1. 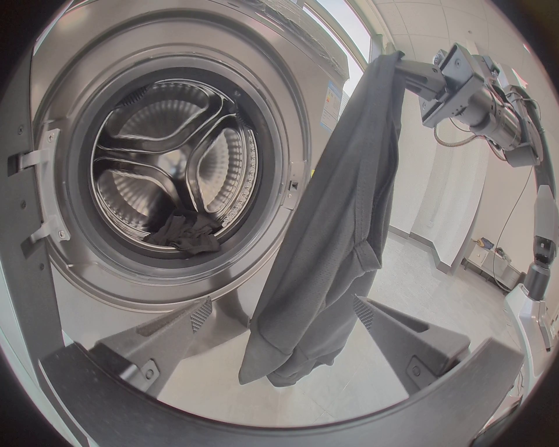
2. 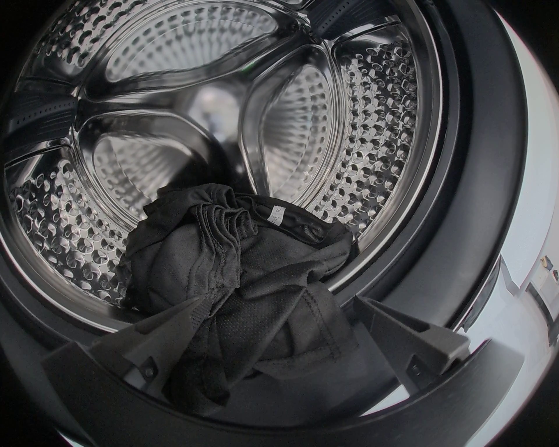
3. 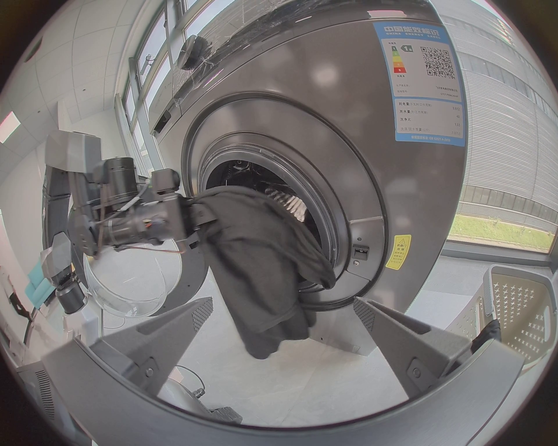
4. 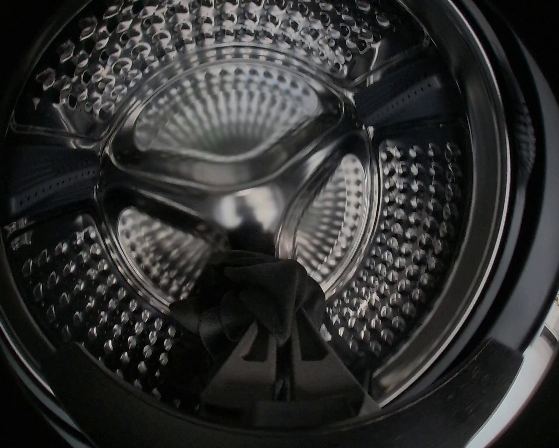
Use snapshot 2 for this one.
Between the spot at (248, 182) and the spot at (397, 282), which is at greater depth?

spot at (248, 182)

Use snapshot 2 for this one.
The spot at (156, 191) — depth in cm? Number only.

20.9

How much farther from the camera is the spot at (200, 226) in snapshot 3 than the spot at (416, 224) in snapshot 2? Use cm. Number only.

11.3

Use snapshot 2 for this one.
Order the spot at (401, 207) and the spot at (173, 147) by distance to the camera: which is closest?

spot at (401, 207)

